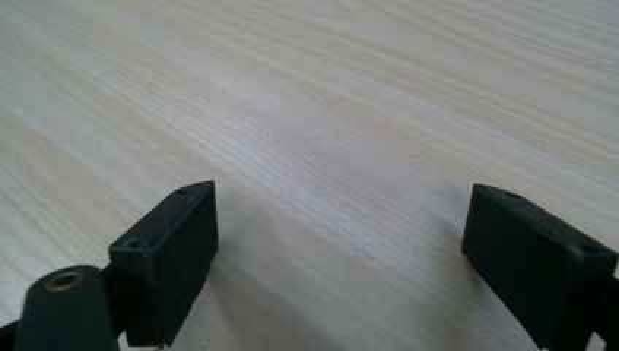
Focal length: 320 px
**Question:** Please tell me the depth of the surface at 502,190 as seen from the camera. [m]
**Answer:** Approximately 0.082 m.

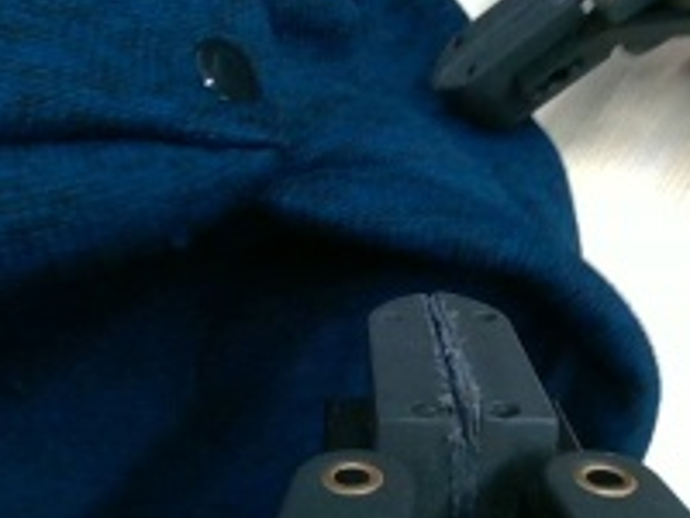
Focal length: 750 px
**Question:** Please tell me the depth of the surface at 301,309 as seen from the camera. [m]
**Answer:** Approximately 0.162 m.

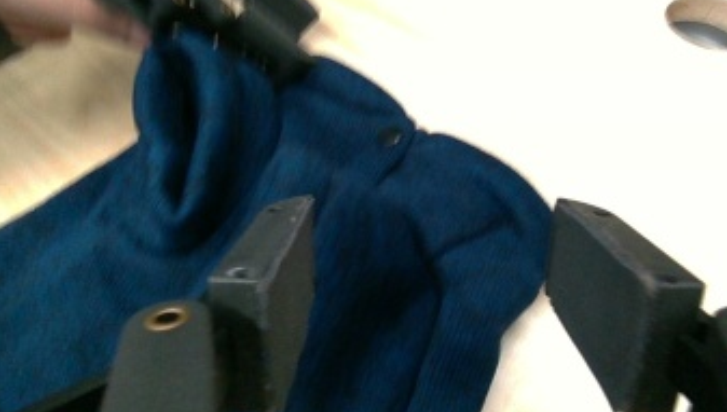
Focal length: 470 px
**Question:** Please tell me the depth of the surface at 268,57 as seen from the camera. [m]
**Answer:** Approximately 0.208 m.

